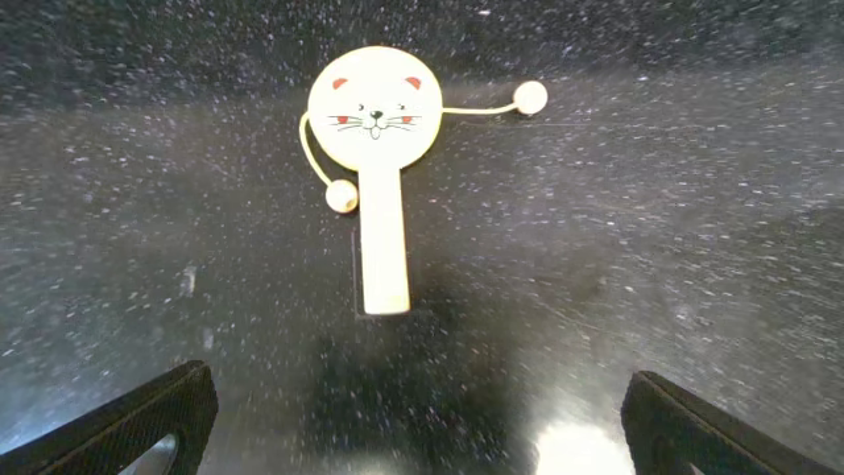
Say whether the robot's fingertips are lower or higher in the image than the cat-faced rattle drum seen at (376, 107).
lower
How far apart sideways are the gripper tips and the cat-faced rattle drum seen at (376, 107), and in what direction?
0.018m left
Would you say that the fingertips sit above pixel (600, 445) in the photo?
yes
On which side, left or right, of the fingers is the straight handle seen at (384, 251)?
left
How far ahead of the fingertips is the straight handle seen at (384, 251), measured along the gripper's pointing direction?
0.056m
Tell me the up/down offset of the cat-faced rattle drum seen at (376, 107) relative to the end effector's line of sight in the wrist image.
0.043m up
